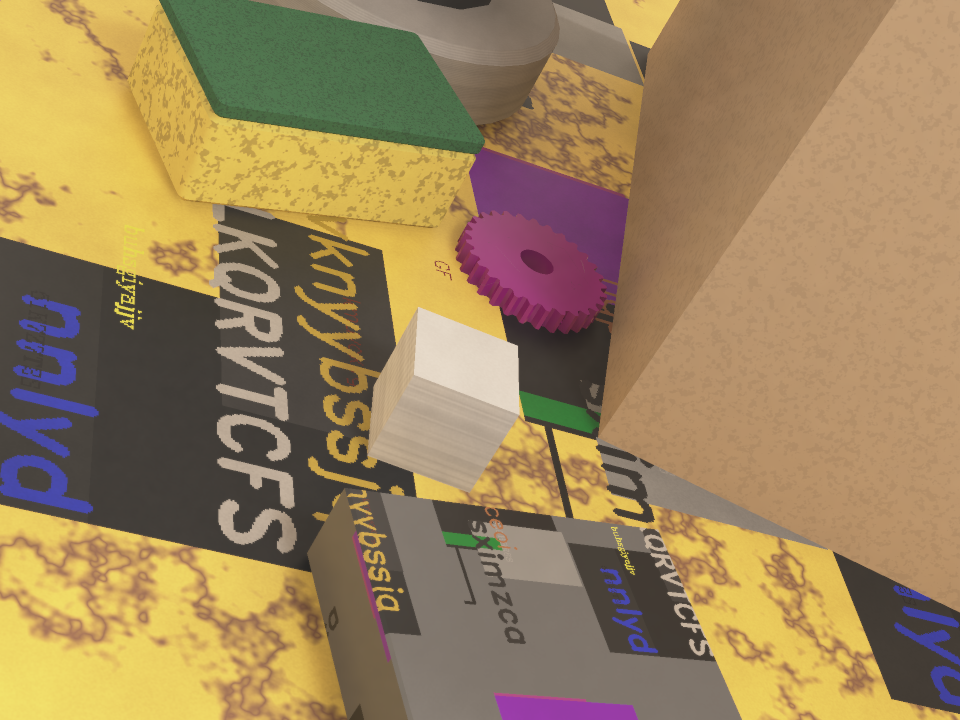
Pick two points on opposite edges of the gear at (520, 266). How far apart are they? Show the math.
Physical span ~ 5.2 cm
Edge pixels: (462, 232), (598, 312)
Span in the image = sqrt((598 - 462)**2 + (312 - 232)**2) = 158 px
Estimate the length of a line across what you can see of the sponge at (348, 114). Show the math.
Physical span ~ 11.2 cm
Edge pixels: (131, 90), (478, 129)
Span in the image = sqrt((478 - 131)**2 + (129 - 90)**2) = 349 px
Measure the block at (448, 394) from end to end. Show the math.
Physical span ~ 4.3 cm
Edge pixels: (417, 473), (474, 329)
Span in the image = sqrt((474 - 417)**2 + (473 - 329)**2) = 155 px
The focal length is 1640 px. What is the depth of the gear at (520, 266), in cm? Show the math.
Depth = focal length * physical span / span in the image = 1640 * 5.2 / 158 = 54.0 cm
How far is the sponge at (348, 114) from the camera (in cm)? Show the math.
Depth = focal length * physical span / span in the image = 1640 * 11.2 / 349 = 52.6 cm
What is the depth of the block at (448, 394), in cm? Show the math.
Depth = focal length * physical span / span in the image = 1640 * 4.3 / 155 = 45.5 cm
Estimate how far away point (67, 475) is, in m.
0.393
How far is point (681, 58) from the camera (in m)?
0.666
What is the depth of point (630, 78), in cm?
72.3
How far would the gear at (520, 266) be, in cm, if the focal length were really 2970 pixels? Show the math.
Depth = focal length * physical span / span in the image = 2970 * 5.2 / 158 = 97.7 cm
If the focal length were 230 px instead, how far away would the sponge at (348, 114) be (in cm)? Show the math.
Depth = focal length * physical span / span in the image = 230 * 11.2 / 349 = 7.4 cm
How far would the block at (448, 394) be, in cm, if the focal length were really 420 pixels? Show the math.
Depth = focal length * physical span / span in the image = 420 * 4.3 / 155 = 11.7 cm
